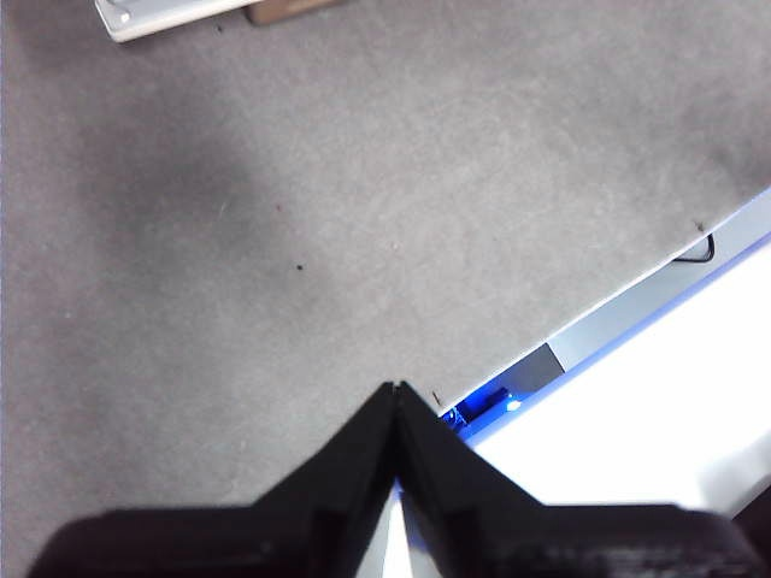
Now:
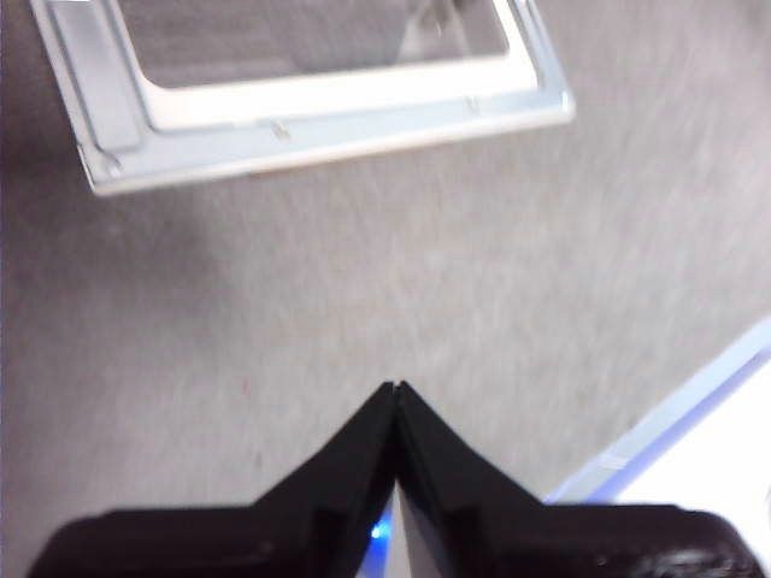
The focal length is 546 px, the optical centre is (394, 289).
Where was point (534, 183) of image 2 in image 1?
out of view
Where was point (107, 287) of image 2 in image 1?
[151, 133]
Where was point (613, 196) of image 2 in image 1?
out of view
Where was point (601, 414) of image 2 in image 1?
[663, 220]
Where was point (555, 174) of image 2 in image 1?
out of view
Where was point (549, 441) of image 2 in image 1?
[600, 247]
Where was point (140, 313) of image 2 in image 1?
[181, 152]
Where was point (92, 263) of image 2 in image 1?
[136, 114]
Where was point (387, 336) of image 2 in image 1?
[409, 157]
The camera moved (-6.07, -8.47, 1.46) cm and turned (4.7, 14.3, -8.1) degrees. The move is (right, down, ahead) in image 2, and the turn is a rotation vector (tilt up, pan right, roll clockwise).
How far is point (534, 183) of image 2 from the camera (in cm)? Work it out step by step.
In image 1: out of view, so can't triangulate
Depth ≈ 39.8 cm
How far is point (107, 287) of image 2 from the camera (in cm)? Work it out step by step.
In image 1: (151, 133)
Lens distortion: small
Corrected for the turn = (151, 133) rotated by (-4.7, -14.3, 8.1) degrees = (-1, 113)
Parallax in y = 113 - 287 = -174 px
Pixels from centre = 113 - 289 = -176 px
Depth = (focal length × move down - pixels from centre × move ahead) / parallax = (546 × (-8.47) - (-176) × 1.46) / (-174) = (-4624.62 - (-256.96)) / (-174) = -4367.66 / (-174) = 25.1 cm
